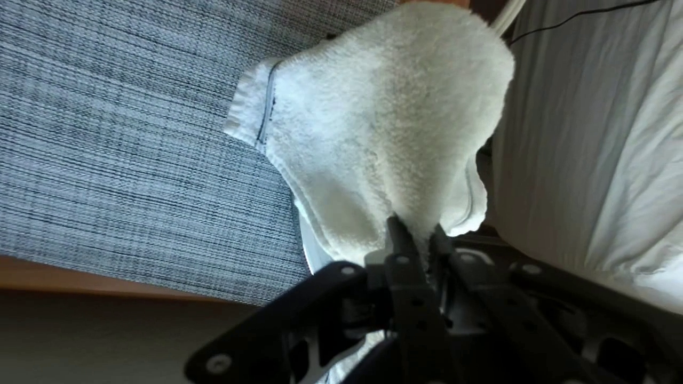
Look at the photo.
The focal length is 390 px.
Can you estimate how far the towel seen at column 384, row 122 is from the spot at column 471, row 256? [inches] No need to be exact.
It comes to 3 inches.
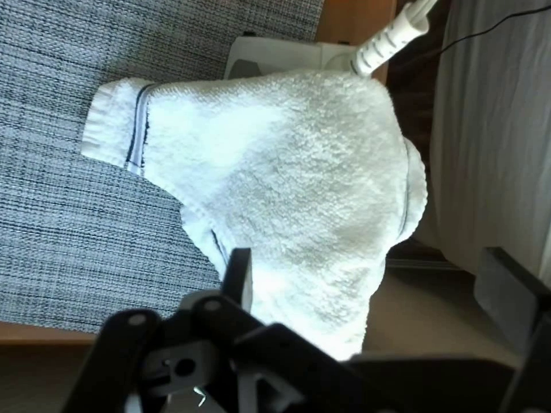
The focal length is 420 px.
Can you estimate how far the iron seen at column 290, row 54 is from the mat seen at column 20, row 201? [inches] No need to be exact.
It comes to 9 inches.
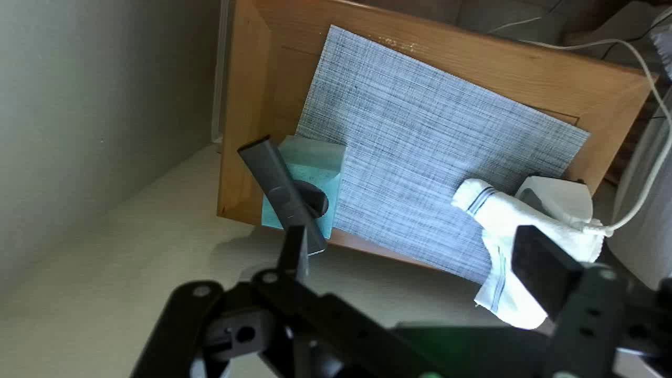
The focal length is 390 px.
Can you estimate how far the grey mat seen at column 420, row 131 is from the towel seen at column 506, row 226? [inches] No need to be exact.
It comes to 8 inches.
